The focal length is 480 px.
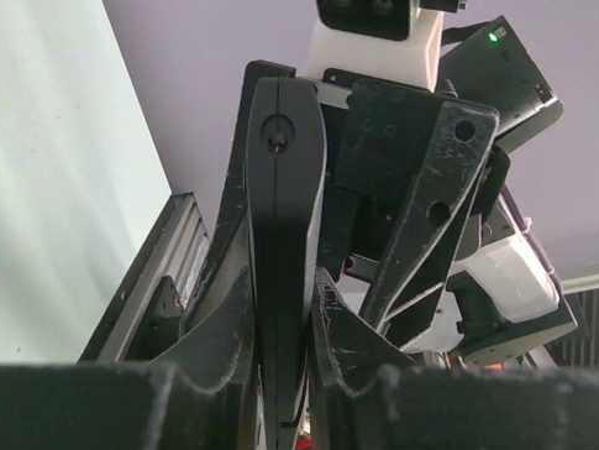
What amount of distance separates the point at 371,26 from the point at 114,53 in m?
0.49

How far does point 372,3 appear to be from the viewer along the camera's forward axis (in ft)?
0.63

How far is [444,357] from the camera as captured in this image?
0.52 meters

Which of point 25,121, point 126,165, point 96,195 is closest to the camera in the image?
point 25,121

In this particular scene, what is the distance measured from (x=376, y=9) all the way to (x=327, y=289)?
13.1cm

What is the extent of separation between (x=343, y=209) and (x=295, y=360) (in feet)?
0.38

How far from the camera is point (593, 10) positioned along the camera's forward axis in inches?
25.24

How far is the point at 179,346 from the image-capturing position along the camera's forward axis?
0.286 ft

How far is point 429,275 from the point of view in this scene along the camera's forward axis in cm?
20.6

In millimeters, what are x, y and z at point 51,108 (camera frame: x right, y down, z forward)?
(-228, -107, 431)

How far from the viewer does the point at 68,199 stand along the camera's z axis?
434mm

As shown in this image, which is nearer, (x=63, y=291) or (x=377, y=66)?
(x=377, y=66)

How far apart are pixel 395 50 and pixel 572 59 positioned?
601 mm

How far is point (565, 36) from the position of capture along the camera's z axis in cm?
65.8

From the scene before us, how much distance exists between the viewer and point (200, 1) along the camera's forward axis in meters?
0.64

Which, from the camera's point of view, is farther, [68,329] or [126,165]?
[126,165]

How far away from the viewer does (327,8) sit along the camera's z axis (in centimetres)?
20.3

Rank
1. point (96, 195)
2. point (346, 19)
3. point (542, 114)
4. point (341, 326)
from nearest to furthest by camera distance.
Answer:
point (341, 326)
point (346, 19)
point (542, 114)
point (96, 195)

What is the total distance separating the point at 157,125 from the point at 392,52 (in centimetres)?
57.7

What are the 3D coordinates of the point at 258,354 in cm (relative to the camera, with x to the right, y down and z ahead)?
(-0.9, 2.8, 10.6)

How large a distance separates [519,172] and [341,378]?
2.546 feet

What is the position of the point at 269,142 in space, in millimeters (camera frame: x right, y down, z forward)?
(-6, -16, 93)

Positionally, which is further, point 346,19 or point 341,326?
point 346,19
